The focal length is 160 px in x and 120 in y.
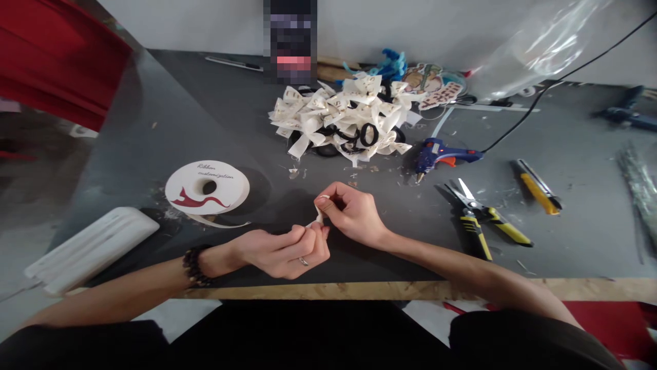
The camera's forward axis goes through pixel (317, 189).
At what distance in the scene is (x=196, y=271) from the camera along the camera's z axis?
0.20 meters

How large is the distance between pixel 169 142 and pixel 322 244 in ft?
1.17

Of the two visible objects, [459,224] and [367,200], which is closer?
[367,200]

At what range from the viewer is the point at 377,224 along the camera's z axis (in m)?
0.23

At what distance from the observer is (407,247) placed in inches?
8.70

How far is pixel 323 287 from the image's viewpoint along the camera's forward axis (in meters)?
0.26

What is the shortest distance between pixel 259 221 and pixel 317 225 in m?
0.11

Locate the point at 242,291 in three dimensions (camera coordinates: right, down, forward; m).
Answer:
(-0.118, 0.214, 0.257)

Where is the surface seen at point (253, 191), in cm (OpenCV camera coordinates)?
(-11.1, 0.6, 28.8)

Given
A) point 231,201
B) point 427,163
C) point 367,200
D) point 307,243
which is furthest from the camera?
point 427,163

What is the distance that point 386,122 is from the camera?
276mm

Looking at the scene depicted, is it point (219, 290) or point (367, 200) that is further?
point (219, 290)

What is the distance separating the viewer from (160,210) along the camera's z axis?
0.27 meters

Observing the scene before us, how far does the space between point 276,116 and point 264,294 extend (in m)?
0.39

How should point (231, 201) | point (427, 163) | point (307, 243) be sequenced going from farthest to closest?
point (427, 163) → point (231, 201) → point (307, 243)

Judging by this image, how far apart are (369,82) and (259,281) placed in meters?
0.42

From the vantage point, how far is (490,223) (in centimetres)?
30.8

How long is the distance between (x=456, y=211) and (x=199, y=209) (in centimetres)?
45.1

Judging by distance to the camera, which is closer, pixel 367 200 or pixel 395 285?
pixel 367 200

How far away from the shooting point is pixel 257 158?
30.1 cm

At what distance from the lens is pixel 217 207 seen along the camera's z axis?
251 mm

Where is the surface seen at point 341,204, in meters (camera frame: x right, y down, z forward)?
(0.039, 0.033, 0.256)

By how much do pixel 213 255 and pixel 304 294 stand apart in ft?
0.54
